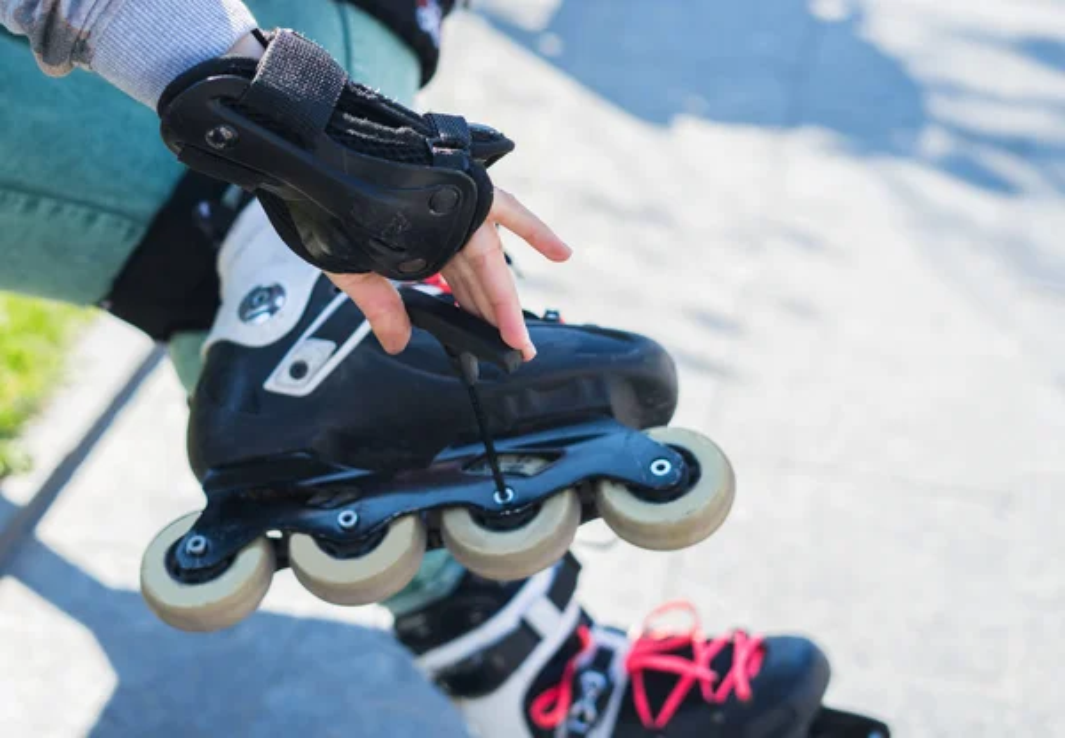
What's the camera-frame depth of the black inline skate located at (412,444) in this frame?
1.048 m
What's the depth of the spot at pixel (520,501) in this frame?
1.007 m
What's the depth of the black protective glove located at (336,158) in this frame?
0.897 m
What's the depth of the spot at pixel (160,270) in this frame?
1.132 m
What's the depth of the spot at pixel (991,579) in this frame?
1.440 m
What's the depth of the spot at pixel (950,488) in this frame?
1.537 m
